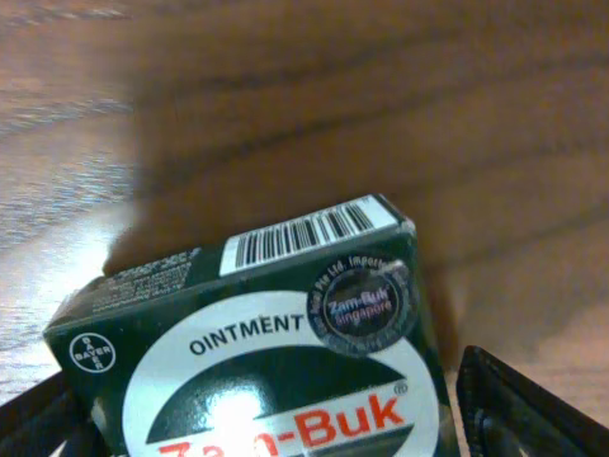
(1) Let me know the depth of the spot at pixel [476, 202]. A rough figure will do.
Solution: 0.09 m
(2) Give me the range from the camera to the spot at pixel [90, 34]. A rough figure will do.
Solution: 0.07 m
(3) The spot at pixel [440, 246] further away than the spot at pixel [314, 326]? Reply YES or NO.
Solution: YES
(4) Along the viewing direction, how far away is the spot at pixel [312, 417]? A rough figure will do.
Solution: 0.07 m
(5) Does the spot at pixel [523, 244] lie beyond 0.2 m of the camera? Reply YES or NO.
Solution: NO
